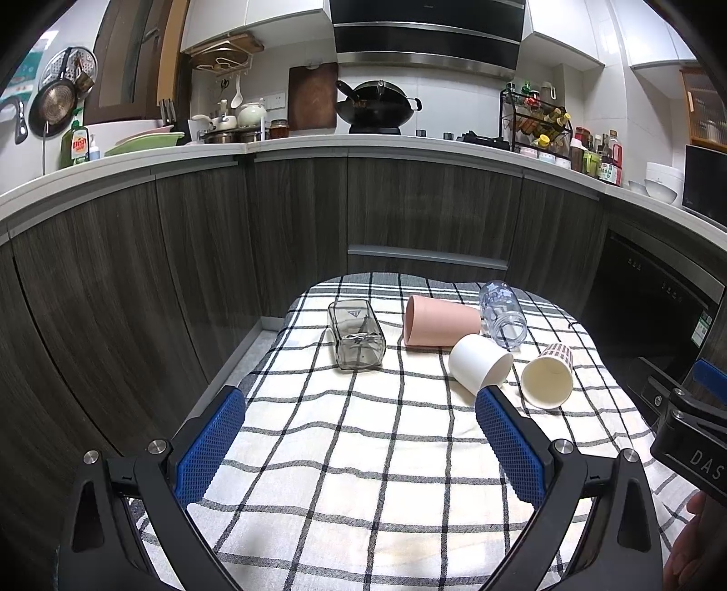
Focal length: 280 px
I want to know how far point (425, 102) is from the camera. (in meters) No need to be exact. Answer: 1.08
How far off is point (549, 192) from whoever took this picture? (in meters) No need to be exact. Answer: 0.73
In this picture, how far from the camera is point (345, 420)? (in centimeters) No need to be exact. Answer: 29
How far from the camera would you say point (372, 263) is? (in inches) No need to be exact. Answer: 39
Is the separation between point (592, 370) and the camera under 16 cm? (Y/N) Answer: N
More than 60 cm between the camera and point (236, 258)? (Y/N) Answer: Y
